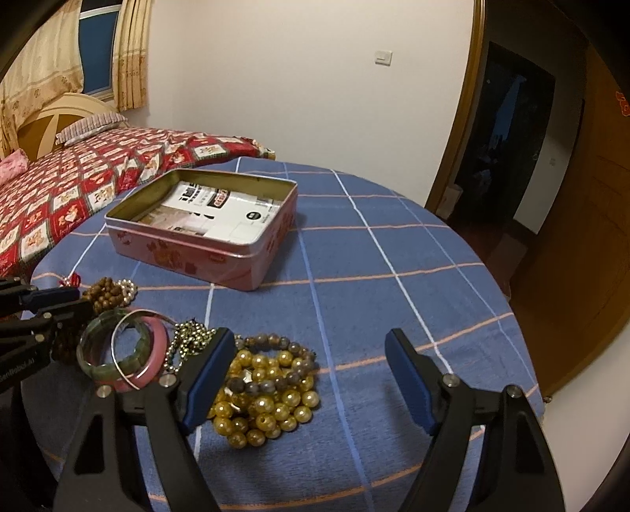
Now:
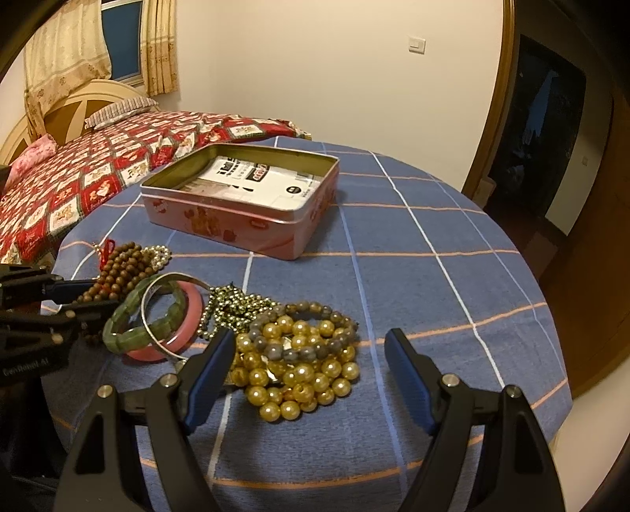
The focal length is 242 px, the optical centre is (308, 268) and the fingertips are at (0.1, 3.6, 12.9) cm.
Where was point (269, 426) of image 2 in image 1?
[238, 453]
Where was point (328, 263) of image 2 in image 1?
[287, 292]
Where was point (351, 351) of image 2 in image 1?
[310, 380]
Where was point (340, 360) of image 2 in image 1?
[299, 389]
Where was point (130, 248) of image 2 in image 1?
[97, 283]
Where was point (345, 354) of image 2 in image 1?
[303, 384]
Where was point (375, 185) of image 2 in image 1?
[336, 206]
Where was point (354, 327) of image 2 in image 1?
[312, 358]
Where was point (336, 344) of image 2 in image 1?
[294, 376]
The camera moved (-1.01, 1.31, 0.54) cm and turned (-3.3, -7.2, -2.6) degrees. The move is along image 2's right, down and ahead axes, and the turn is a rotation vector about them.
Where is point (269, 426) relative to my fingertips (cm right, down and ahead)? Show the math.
Same point in image 1: (238, 453)
Lens distortion: too large to triangulate
Depth by eye ≈ 11.0 cm
Right of the camera ≈ -2.1 cm
Down from the camera ≈ 8.6 cm
Offset = (right, down, depth) − fingertips = (-2.1, 8.6, 11.0) − (0.1, 3.6, 12.9) = (-2.2, 5.0, -1.9) cm
Would the fingertips close on that exact spot? no
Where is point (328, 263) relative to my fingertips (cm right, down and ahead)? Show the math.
Same point in image 1: (287, 292)
Lens distortion: small
With the camera's turn undone = (287, 292) rotated by (3.3, 7.2, 2.6) degrees = (317, 278)
Disparity in y = 278 − 263 = 15 px
Pixels from centre = 278 − 268 = 10 px
Depth = (focal length × move down − pixels from centre × move ahead) ÷ disparity = (242 × 1.31 − 10 × 0.54) ÷ 15 = (317.02 − 5.4) ÷ 15 = 311.62 ÷ 15 = 20.8 cm
Right of the camera = (x − centre x) × depth ÷ focal length = (328 − 308) × 20.8 ÷ 242 = 1.7 cm
Down from the camera = (y − centre y) × depth ÷ focal length = (263 − 268) × 20.8 ÷ 242 = -0.4 cm
Offset = (right, down, depth) − fingertips = (1.7, -0.4, 20.8) − (0.1, 3.6, 12.9) = (1.6, -4.0, 7.9) cm
Would the fingertips close on that exact spot? no
